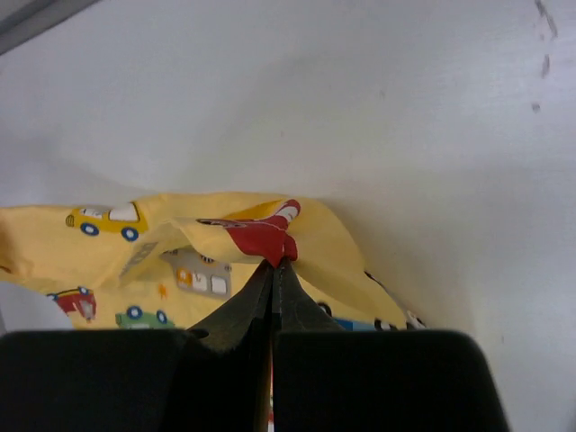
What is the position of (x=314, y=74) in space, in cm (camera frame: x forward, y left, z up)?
(26.4, -1.9, 10.8)

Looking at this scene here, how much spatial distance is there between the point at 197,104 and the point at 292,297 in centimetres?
27.3

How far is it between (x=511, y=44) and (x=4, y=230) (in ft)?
1.67

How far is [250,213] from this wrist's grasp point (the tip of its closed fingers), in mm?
137

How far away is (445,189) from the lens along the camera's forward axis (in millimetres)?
237

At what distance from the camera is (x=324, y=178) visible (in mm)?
278

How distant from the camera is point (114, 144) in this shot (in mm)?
395

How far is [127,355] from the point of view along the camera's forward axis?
3.2 centimetres

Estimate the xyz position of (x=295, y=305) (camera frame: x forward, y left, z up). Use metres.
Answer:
(0.091, -0.002, -0.022)

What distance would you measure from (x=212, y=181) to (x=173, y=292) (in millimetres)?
140

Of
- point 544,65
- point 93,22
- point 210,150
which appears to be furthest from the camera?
point 93,22

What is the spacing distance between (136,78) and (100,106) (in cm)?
6.9

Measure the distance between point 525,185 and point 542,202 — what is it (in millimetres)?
14

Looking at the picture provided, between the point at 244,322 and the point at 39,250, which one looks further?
the point at 39,250

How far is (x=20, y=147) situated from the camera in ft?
1.64

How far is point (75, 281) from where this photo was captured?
42.4cm

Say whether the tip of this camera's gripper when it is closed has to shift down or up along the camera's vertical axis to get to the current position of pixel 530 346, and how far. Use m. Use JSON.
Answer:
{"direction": "down", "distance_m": 0.066}

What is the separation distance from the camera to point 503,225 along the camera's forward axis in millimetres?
225

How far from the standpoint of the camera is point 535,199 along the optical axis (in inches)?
8.44

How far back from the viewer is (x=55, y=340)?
0.03m

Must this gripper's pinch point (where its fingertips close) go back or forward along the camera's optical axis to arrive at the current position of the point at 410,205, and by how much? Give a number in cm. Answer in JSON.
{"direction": "forward", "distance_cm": 10.2}

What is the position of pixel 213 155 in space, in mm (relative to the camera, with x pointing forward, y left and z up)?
(327, 70, 58)

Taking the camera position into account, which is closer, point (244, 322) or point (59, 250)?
point (244, 322)

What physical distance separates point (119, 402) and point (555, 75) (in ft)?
0.83

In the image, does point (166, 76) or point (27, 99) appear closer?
point (166, 76)

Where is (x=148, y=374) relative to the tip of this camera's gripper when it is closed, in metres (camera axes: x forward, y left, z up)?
(-0.118, 0.007, 0.006)

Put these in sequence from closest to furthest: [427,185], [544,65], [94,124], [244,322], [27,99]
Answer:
[244,322] → [544,65] → [427,185] → [94,124] → [27,99]
